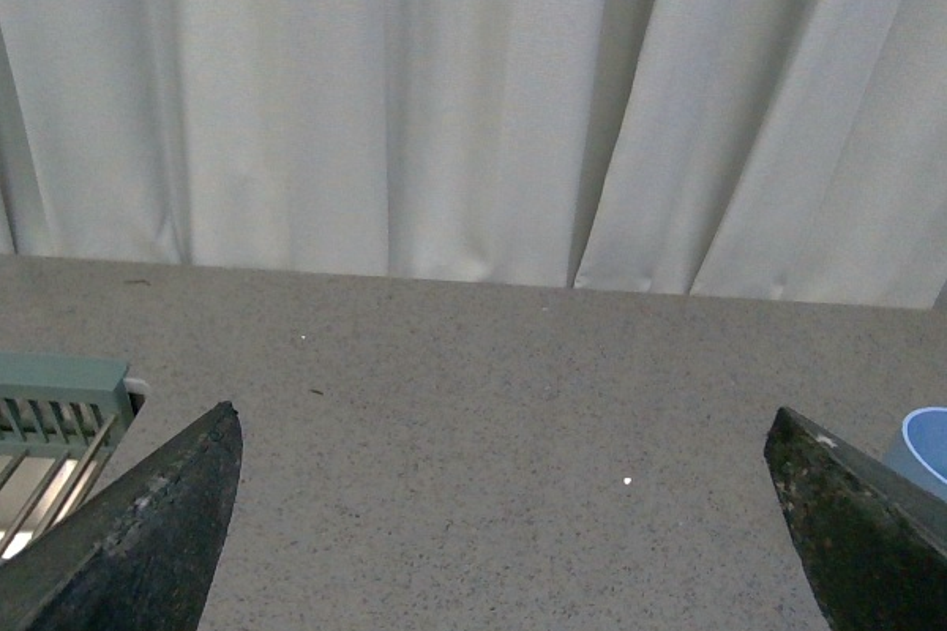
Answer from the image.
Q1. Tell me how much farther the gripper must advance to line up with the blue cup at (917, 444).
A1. About 20.7 centimeters, forward only.

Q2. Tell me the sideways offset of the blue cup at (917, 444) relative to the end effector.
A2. 27.9 centimeters right, approximately.

